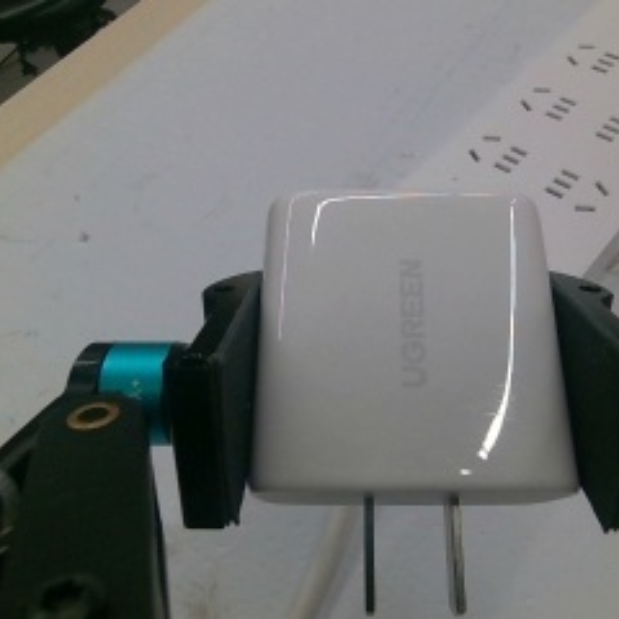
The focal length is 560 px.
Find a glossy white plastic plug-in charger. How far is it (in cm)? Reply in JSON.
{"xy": [413, 406], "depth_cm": 8.9}
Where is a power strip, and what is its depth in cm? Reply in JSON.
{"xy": [589, 132], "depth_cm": 25.0}
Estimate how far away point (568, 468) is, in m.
0.087
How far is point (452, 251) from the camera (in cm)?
9.9
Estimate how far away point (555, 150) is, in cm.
24.6
